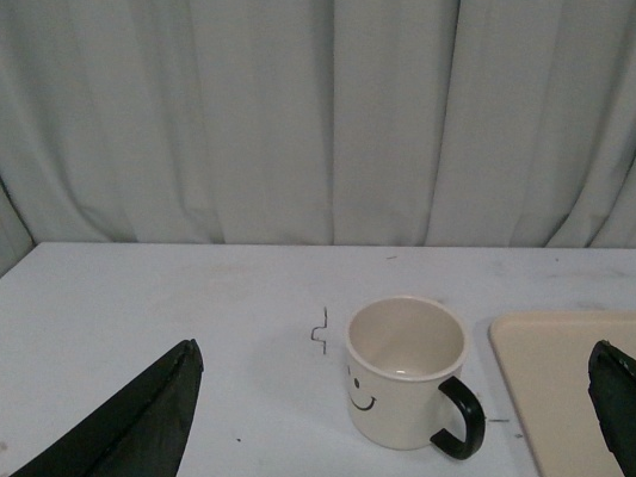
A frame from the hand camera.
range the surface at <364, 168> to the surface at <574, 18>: 256 millimeters.
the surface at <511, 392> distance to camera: 406 millimeters.
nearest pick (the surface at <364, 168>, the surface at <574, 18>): The surface at <574, 18>.
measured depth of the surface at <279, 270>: 585 millimeters.
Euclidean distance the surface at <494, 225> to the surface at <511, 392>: 242 millimeters.
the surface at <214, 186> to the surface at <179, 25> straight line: 178 millimeters.
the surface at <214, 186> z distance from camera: 575 millimeters.
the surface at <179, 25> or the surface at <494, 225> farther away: The surface at <494, 225>.
